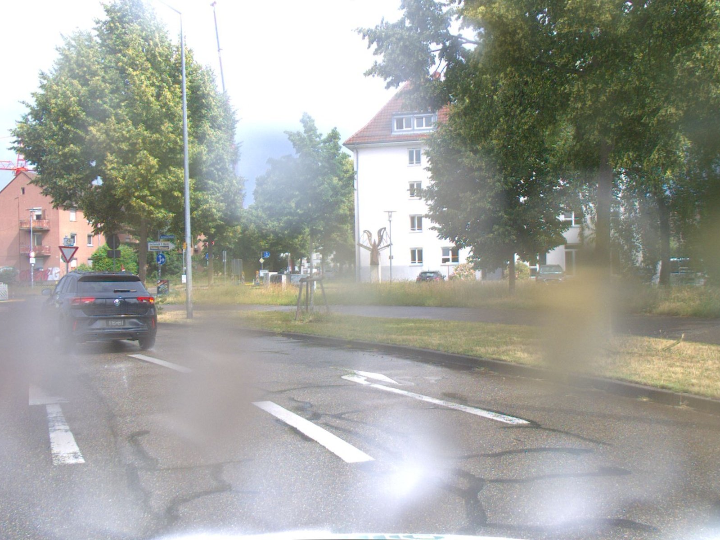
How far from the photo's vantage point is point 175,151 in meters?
25.4

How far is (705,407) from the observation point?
8.05 m

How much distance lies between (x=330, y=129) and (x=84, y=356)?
10.1 m

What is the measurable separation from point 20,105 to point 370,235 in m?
36.6

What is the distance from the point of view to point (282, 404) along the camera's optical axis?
27.0ft

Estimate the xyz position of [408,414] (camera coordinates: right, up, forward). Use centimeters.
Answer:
(52, -147, 779)

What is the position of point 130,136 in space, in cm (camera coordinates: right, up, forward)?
(-769, 429, 2427)

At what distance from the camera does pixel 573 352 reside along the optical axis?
1203 centimetres

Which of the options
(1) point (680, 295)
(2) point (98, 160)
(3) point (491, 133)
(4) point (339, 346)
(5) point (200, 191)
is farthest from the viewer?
(5) point (200, 191)

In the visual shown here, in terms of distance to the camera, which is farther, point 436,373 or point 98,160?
point 98,160

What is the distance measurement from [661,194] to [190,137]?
58.6 ft

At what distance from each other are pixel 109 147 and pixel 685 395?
20635mm

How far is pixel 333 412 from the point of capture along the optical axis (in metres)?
7.98

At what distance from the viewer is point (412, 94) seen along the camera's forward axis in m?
13.9

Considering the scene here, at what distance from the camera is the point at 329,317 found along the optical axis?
67.6ft

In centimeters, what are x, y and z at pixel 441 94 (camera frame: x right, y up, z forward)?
(158, 324, 1411)

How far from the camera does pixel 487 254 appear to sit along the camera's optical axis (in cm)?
2632

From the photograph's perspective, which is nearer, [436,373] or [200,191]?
[436,373]

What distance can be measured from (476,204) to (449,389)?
52.8 feet

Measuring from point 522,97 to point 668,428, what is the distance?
9.61 m

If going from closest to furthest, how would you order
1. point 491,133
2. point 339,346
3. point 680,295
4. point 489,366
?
point 489,366 → point 491,133 → point 339,346 → point 680,295

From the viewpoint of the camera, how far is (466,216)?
2501 cm

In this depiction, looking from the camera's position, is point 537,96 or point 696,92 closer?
point 696,92
